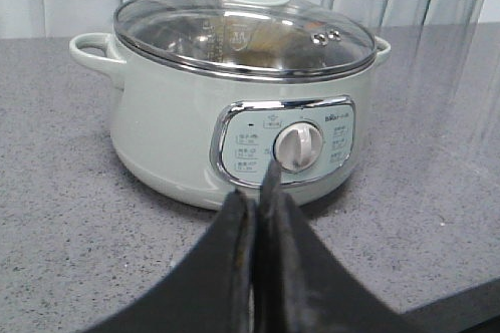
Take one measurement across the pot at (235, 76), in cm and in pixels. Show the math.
True size ≈ 25.7 cm
Edges: (115, 149), (368, 32)
Apparent size = √((368 − 115)² + (149 − 32)²) = 279 px
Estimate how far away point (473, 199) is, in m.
0.482
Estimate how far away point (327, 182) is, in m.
0.419
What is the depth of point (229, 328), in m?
0.063
